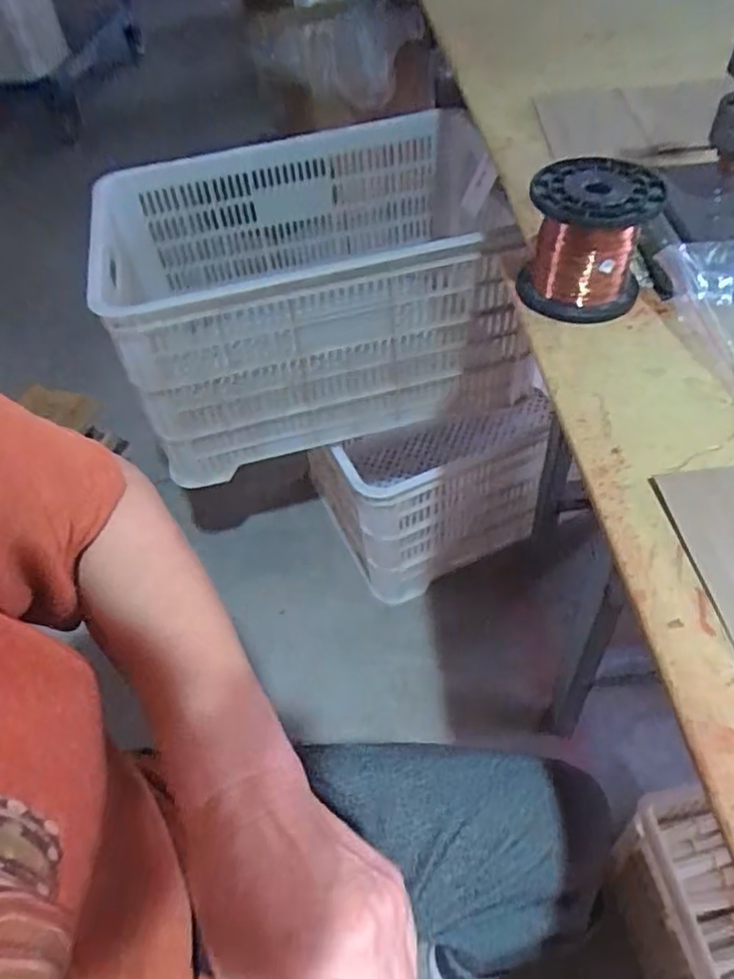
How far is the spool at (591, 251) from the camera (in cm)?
52.7
